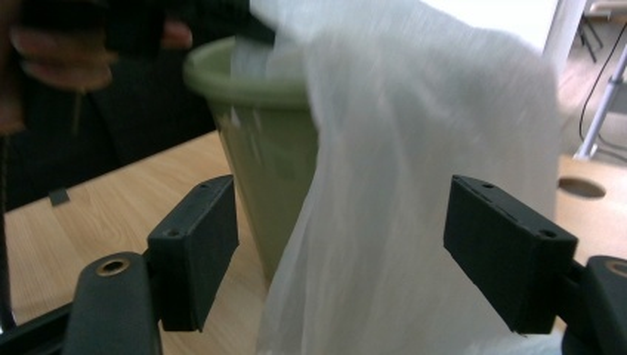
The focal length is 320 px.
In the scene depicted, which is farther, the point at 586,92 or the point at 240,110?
the point at 586,92

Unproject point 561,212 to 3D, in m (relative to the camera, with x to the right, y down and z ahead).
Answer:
(0.277, 0.039, 0.356)

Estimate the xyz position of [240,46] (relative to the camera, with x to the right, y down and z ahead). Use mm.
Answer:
(-41, -73, 180)

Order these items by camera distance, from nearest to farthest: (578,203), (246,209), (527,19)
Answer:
1. (246,209)
2. (578,203)
3. (527,19)

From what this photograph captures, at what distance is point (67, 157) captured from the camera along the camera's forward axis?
1.055 meters

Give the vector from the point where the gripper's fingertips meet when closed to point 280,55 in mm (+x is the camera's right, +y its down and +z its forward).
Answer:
(-26, -72, 62)

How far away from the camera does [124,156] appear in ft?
3.887

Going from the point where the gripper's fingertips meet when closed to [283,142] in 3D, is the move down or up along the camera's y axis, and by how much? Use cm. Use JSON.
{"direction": "up", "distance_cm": 2.5}

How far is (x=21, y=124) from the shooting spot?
0.593ft

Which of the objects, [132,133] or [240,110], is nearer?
[240,110]

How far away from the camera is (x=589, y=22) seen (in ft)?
11.705

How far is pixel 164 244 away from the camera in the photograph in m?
0.067

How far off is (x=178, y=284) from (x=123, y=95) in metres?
1.252

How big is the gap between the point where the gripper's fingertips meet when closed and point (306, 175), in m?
0.079

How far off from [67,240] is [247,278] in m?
0.238

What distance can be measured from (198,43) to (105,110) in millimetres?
409

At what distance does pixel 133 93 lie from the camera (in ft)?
3.704

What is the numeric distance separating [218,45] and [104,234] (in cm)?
27.0

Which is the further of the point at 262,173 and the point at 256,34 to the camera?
the point at 262,173

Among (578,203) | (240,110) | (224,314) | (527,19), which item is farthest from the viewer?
(527,19)

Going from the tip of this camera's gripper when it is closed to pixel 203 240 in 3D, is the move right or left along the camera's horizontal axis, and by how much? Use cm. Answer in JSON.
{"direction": "left", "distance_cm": 3.5}

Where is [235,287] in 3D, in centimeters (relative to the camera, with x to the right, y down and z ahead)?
(-7.1, 10.3, 29.8)

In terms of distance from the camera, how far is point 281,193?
202mm

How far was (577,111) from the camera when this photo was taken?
207.5 centimetres

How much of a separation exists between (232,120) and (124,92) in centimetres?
114.2

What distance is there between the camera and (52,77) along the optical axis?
167mm
